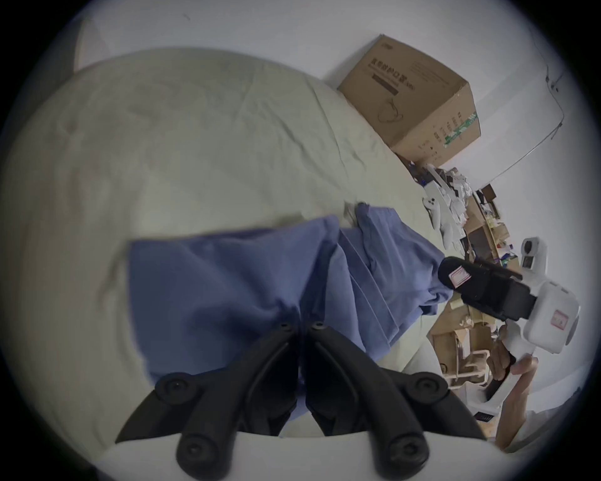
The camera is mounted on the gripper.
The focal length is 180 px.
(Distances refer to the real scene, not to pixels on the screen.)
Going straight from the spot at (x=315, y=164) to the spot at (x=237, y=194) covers 15.1 centimeters.
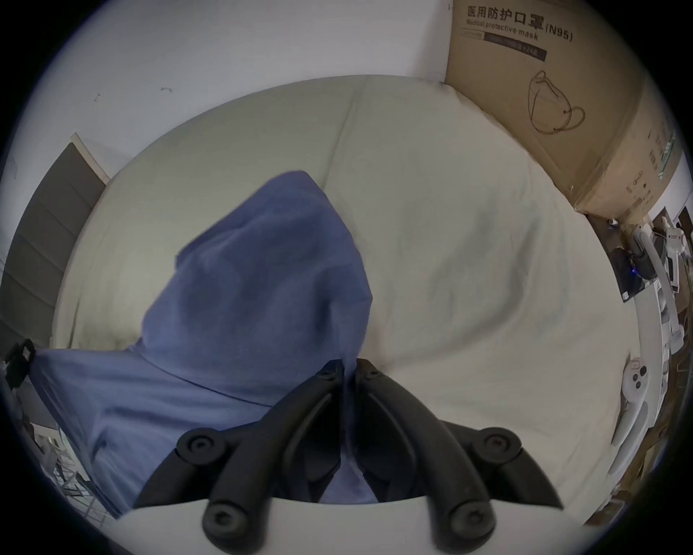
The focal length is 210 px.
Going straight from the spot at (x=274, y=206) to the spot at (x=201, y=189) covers 14.3 centimeters.
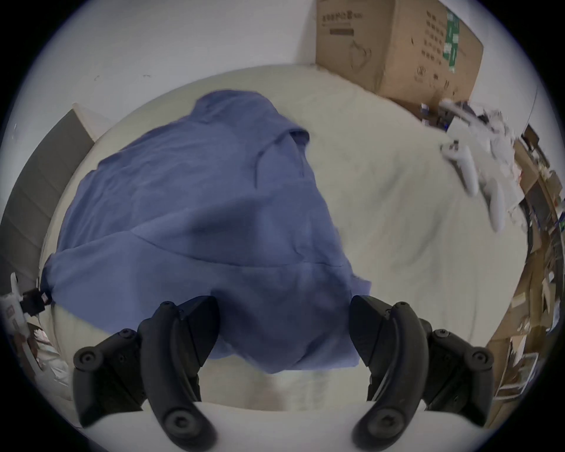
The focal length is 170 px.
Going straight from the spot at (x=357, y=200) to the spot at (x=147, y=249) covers 25.7 centimeters.
